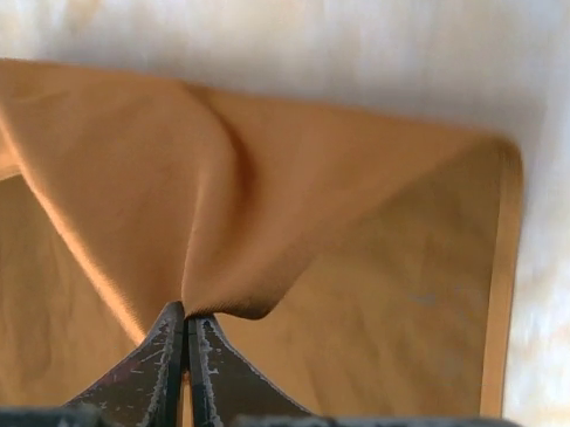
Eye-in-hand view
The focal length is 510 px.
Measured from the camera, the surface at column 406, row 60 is 0.228 meters away.
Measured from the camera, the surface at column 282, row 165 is 0.212 meters away.
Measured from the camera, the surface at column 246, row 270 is 0.162 meters away.
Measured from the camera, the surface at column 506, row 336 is 0.230 meters away.
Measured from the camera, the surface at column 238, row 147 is 0.225 meters away.
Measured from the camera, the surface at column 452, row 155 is 0.214 meters away.
